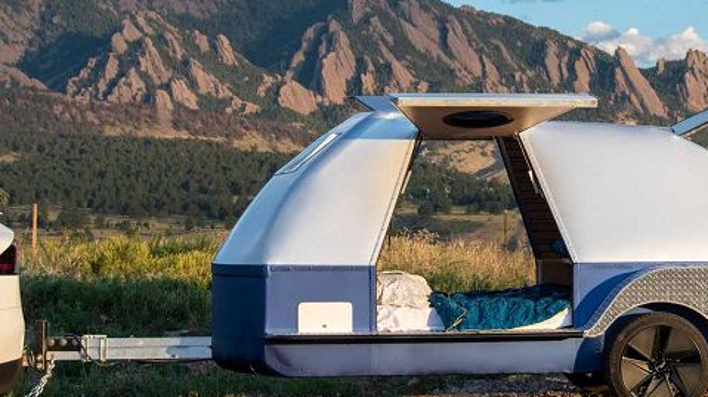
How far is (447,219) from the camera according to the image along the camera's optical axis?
4962 centimetres

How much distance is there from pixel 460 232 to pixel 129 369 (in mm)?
32979

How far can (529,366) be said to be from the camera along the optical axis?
32.1 feet

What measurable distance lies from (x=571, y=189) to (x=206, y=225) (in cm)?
4799

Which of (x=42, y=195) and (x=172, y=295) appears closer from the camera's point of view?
(x=172, y=295)

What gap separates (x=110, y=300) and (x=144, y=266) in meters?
3.89

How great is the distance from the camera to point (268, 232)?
9776 millimetres

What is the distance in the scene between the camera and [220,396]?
1152 cm

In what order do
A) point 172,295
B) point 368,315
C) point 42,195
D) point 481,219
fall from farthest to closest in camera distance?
point 42,195, point 481,219, point 172,295, point 368,315

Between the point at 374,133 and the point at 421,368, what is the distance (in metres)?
1.64

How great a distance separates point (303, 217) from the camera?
976cm

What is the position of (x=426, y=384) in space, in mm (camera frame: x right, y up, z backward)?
(578, -1484, -12128)

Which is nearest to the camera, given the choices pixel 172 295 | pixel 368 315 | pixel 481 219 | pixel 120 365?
pixel 368 315

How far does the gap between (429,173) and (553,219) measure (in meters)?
56.1

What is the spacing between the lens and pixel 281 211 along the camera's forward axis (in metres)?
9.83

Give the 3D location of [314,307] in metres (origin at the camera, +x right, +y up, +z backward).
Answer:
(-0.25, -0.68, -9.59)

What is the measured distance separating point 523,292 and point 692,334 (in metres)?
1.94

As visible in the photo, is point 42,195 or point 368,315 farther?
point 42,195

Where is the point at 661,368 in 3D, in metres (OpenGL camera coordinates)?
(2.03, -1.13, -9.96)

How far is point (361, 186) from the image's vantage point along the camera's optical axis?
9911mm

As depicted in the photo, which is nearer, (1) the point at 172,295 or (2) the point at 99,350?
(2) the point at 99,350

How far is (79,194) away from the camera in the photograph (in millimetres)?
67763

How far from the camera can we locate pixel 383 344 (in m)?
9.62
